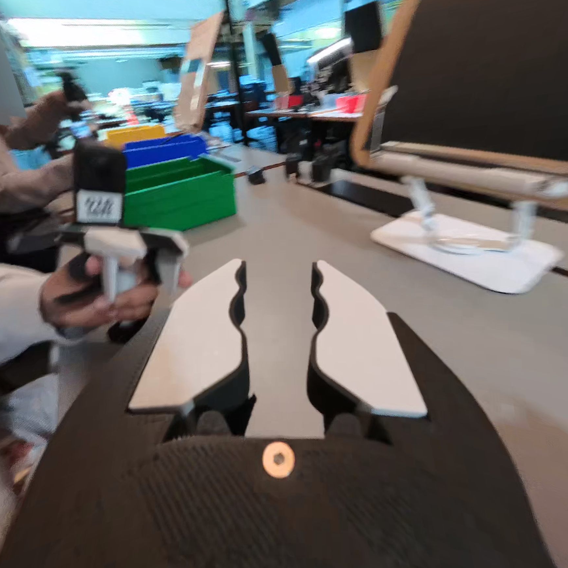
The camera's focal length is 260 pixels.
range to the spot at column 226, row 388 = 2.7 inches.
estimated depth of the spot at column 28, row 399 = 14.3 inches.
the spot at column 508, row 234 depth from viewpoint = 17.2 inches.
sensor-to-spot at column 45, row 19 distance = 167.3 inches.
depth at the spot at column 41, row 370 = 45.2 inches.
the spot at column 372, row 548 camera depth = 1.6 inches.
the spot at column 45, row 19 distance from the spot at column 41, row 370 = 254.1 inches.
